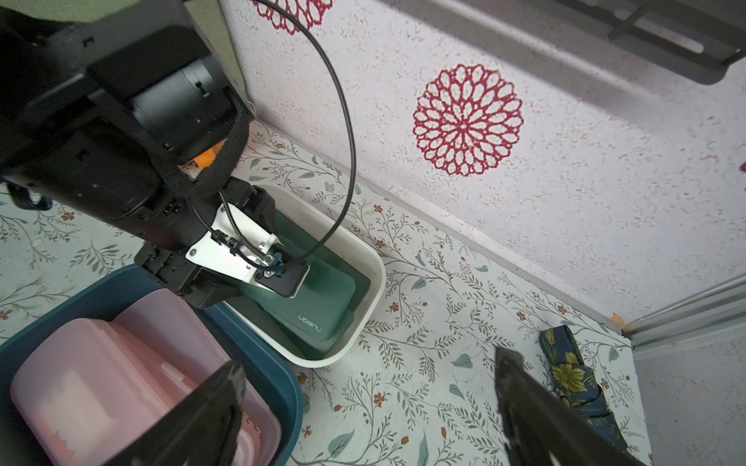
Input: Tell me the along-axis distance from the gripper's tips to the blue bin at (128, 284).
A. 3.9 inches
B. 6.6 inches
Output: B
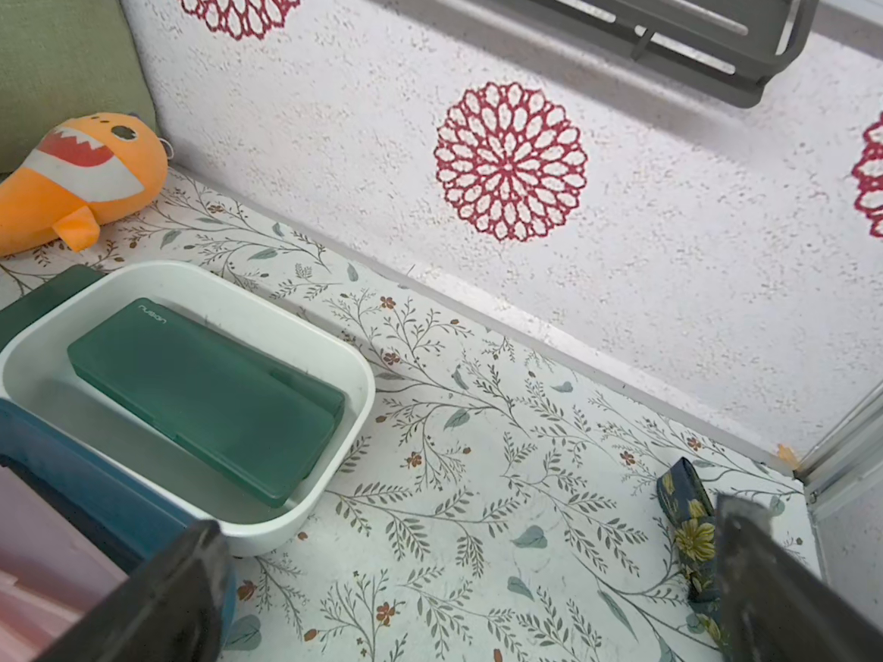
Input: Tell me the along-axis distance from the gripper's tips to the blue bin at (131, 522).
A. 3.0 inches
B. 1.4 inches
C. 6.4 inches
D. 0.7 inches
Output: C
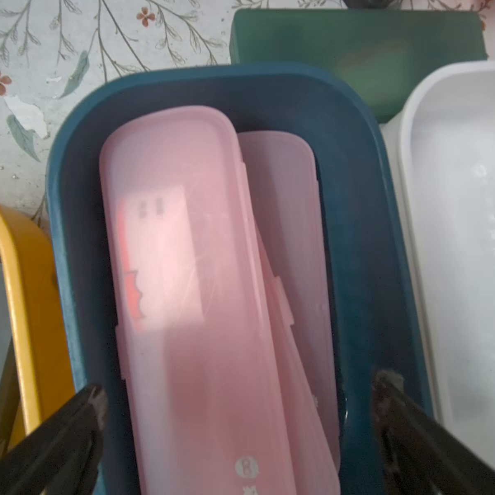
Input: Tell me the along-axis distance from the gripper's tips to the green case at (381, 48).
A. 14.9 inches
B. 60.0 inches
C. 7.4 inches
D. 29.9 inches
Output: C
